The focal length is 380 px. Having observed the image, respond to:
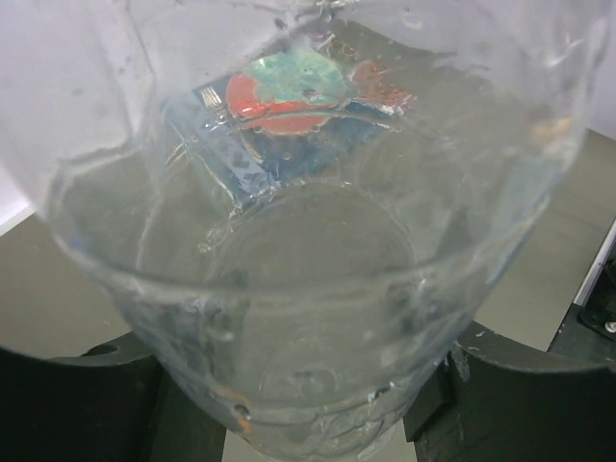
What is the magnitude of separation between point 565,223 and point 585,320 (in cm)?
15.4

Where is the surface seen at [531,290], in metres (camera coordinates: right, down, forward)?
(0.302, 0.081, 0.514)

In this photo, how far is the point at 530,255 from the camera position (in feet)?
1.774

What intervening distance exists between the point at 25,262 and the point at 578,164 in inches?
34.97

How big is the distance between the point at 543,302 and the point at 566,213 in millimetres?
166

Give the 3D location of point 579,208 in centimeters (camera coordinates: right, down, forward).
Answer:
(41.7, -3.6, 58.1)

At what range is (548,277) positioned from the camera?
1.715 feet

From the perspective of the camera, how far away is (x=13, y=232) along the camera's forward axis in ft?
1.878

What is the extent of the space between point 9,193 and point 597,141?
977 millimetres

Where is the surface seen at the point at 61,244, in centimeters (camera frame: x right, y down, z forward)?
(-37.0, 2.0, 54.6)

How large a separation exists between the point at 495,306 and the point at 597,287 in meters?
0.148

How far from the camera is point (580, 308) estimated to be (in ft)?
1.638

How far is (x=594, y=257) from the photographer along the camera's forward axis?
21.18 inches

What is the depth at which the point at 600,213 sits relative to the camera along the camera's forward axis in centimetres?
57.7

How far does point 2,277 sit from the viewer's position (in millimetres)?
534

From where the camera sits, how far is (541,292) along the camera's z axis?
1.680ft

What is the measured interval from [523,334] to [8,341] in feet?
2.206

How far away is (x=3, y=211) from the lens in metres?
0.580
